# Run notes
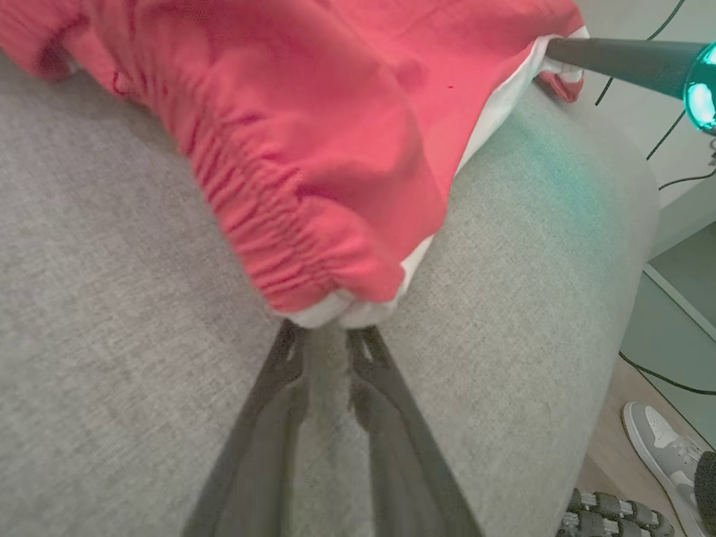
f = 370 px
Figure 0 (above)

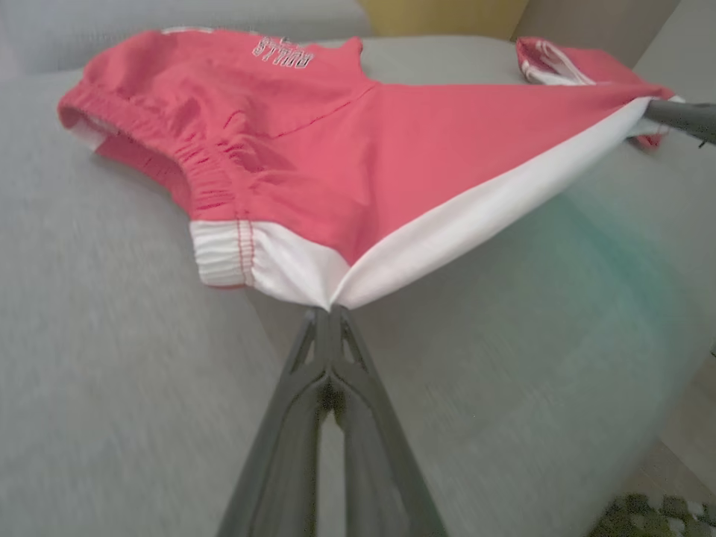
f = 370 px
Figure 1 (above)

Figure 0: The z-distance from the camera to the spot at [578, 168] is 12 inches.
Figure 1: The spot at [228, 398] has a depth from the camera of 6 inches.
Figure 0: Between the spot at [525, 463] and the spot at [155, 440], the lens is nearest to the spot at [155, 440].
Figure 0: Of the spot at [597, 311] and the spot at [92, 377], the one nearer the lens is the spot at [92, 377].
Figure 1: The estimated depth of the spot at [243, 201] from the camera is 5 inches.
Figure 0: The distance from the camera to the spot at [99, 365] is 3 inches.
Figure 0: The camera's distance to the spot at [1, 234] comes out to 3 inches.
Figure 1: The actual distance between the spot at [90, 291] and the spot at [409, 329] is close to 6 inches.
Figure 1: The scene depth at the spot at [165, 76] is 9 inches.
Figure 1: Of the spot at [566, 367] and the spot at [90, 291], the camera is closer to the spot at [90, 291].
